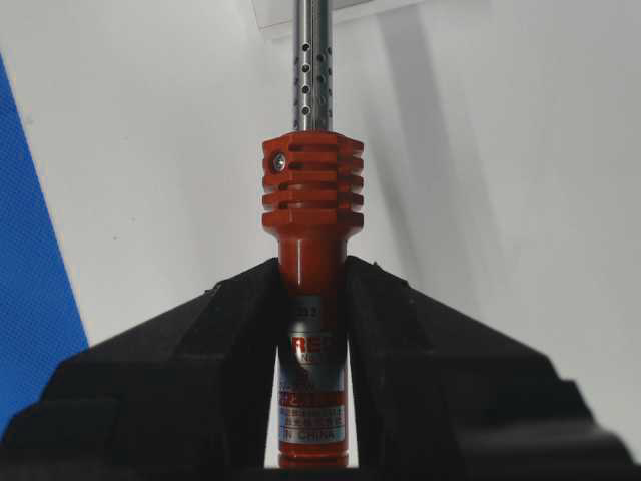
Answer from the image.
(1) I want to know how far the red ribbed collar near (312, 184) is from the camera.
Solution: 5.9 in
(2) Estimate how far from the lens the spot at (86, 78) is.
Solution: 8.3 in
(3) Give an estimate of the distance between the red ribbed collar near (312, 184) and the spot at (56, 184).
Solution: 4.3 in
(4) Can you tell me whether the spot at (483, 403) or the spot at (534, 339) is closer to the camera?
Solution: the spot at (483, 403)
(5) What's the camera's distance to the spot at (631, 373)?
Solution: 8.3 in
(6) How far does the camera sit from the spot at (524, 76)?
Solution: 8.0 in
(7) Tell me: the spot at (56, 184) or the spot at (115, 388), which is nearer the camera?
Solution: the spot at (115, 388)
(8) What is the distance between the spot at (524, 76) and the spot at (115, 388), measured point to point?
Solution: 6.6 in
